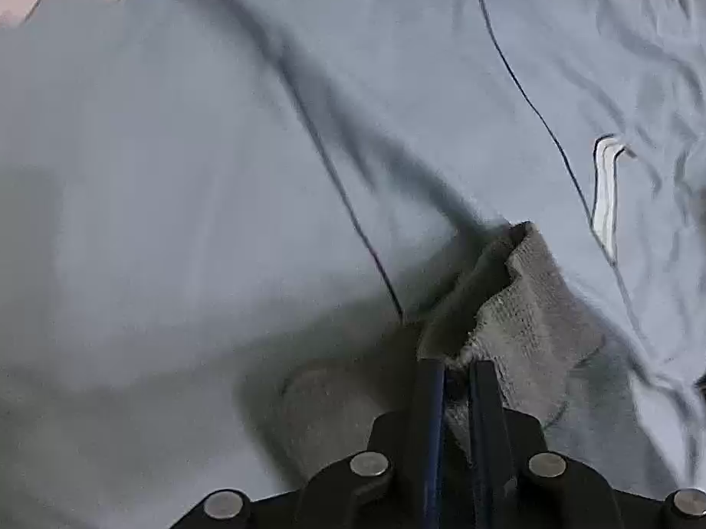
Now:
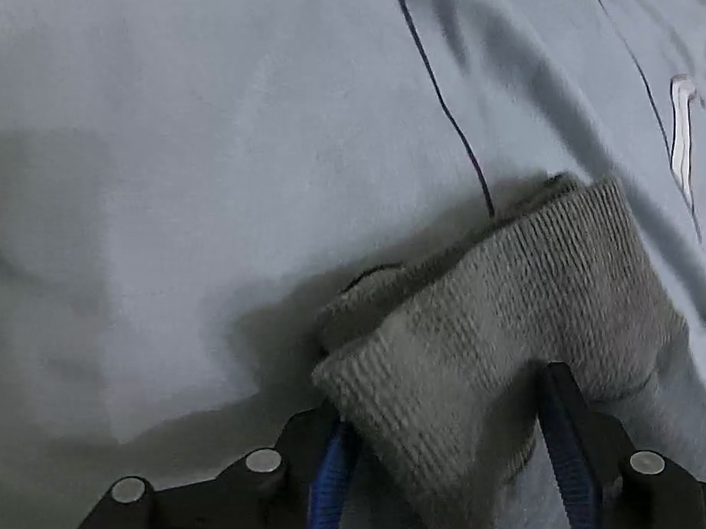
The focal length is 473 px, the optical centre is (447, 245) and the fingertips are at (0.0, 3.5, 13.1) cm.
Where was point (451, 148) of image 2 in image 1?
[365, 264]
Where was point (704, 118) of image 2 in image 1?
[633, 170]
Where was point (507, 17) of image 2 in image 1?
[404, 149]
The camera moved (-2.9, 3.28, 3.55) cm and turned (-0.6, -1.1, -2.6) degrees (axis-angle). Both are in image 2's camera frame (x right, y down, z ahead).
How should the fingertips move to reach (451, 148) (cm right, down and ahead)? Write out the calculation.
Same point in image 1: (365, 264)
Lens distortion: small
Without the rotation = (365, 264) rotated by (0.6, 1.1, 2.6) degrees = (374, 255)
Parallax in y = 255 − 148 = 107 px
Pixels from centre = 255 − 245 = 10 px
Depth = (focal length × move down − pixels from centre × move ahead) ÷ parallax = (473 × 3.28 − 10 × 3.55) ÷ 107 = (1551.44 − 35.5) ÷ 107 = 1515.94 ÷ 107 = 14.2 cm
Right of the camera = (x − centre x) × depth ÷ focal length = (451 − 447) × 14.2 ÷ 473 = 0.1 cm
Down from the camera = (y − centre y) × depth ÷ focal length = (148 − 245) × 14.2 ÷ 473 = -2.9 cm
Offset = (right, down, depth) − fingertips = (0.1, -2.9, 14.2) − (0.0, 3.5, 13.1) = (0.1, -6.4, 1.1) cm
Would closing now pinch that exact spot? no
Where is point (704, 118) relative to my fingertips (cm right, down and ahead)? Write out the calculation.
Same point in image 1: (633, 170)
Lens distortion: too large to triangulate
Depth ≈ 24.6 cm
Right of the camera ≈ 15.4 cm
Down from the camera ≈ -7.6 cm
Offset = (right, down, depth) − fingertips = (15.4, -7.6, 24.6) − (0.0, 3.5, 13.1) = (15.4, -11.1, 11.5) cm
Would closing now pinch that exact spot? no
